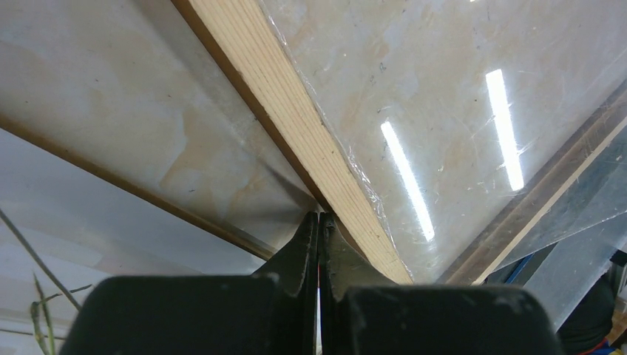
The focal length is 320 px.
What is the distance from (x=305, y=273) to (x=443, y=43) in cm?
13.0

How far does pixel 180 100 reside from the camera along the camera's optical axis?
0.096 m

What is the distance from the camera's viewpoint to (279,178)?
0.425 ft

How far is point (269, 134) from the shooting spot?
0.379ft

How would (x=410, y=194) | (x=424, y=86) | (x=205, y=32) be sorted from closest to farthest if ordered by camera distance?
(x=205, y=32)
(x=424, y=86)
(x=410, y=194)

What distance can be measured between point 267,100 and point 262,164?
0.032 metres

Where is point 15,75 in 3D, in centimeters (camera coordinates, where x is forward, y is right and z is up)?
(7.4, -7.1, 2.4)

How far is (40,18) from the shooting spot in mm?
73

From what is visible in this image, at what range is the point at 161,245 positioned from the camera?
0.110 meters

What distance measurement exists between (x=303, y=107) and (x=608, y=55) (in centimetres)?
30.2

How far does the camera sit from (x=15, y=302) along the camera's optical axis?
92mm

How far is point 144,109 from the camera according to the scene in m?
0.092

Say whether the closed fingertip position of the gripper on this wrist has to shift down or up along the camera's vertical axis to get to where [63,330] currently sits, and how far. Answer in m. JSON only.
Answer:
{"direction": "down", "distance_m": 0.031}

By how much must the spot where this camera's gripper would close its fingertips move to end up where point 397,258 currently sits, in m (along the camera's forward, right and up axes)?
(0.019, 0.041, -0.023)

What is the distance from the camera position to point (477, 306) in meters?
0.031

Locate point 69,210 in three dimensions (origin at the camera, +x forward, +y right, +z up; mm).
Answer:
(90, -71, -9)

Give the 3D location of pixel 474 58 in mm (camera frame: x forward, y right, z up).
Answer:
(169, 83, 64)

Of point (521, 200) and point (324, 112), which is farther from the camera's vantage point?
point (521, 200)

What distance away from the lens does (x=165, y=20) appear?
83 millimetres

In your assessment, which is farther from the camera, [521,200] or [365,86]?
[521,200]

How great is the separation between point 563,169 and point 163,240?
0.328 m

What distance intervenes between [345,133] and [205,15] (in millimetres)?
75

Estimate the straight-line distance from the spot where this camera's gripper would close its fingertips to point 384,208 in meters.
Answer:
0.047

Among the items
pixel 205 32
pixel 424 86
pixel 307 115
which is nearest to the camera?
pixel 205 32

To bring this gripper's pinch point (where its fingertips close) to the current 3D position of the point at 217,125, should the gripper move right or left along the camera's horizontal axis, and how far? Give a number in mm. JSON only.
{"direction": "left", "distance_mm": 34}

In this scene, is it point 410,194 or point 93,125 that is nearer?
point 93,125

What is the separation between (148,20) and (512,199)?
0.948ft
